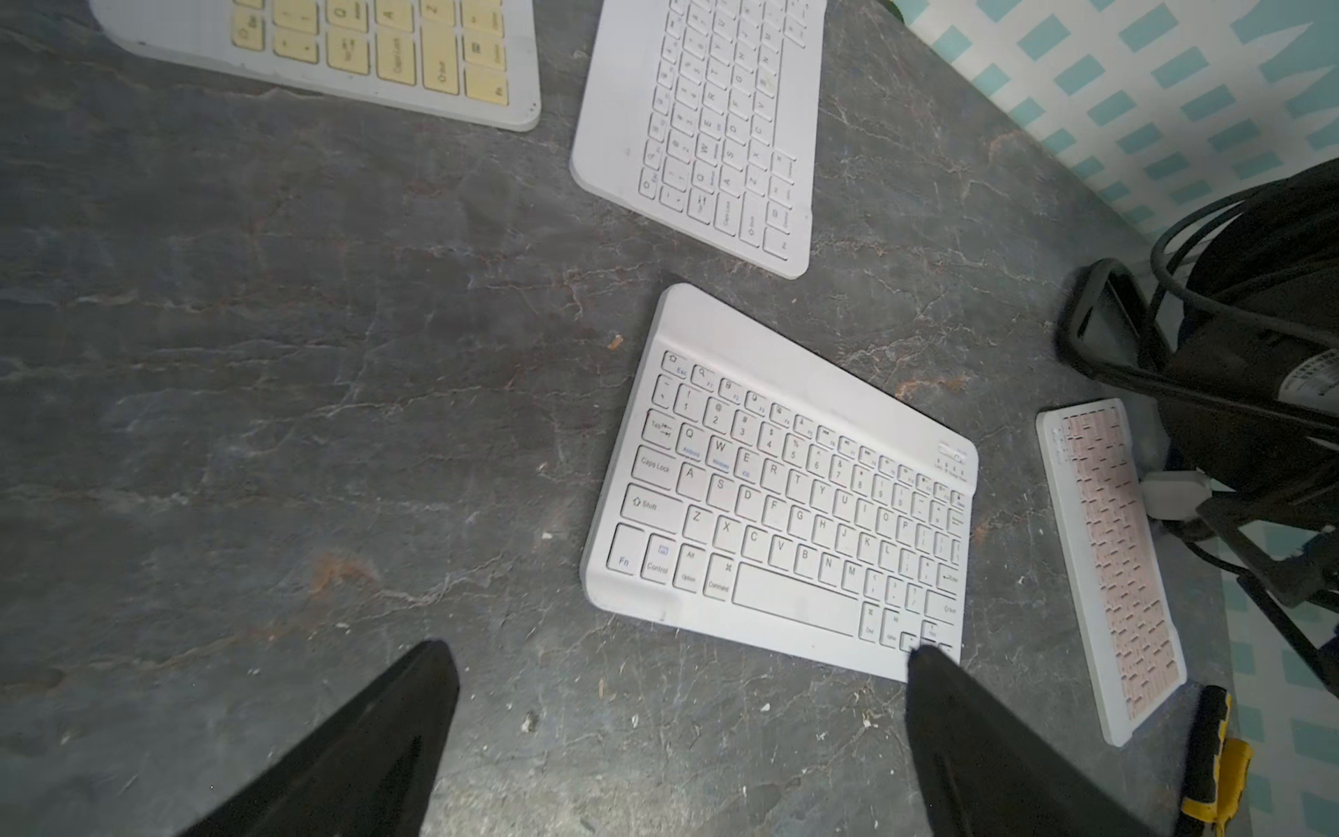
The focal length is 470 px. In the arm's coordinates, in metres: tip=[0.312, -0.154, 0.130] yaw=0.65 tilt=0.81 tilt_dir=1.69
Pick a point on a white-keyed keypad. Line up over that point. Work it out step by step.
White-keyed keypad: at (782, 506)
Spot straight below the gripper: (546, 588)
Gap right in the picture ≈ 0.122 m
Gap up in the picture ≈ 0.032 m
Picture right, in the arm's axes = (cos(yaw), sin(yaw)) = (cos(0.65), sin(0.65)) = (0.796, 0.605)
Picture up, in the arm's axes = (-sin(yaw), cos(yaw)) = (-0.605, 0.796)
Move = gap right × picture right + gap up × picture up = 0.122 × (0.796, 0.605) + 0.032 × (-0.605, 0.796) = (0.078, 0.099) m
Goal = tip + move = (0.312, -0.154) + (0.078, 0.099) = (0.390, -0.055) m
Length of the move = √(0.078² + 0.099²) = 0.126 m
Lined up already (within 0.02 m)? 0.126 ≥ 0.02, so no
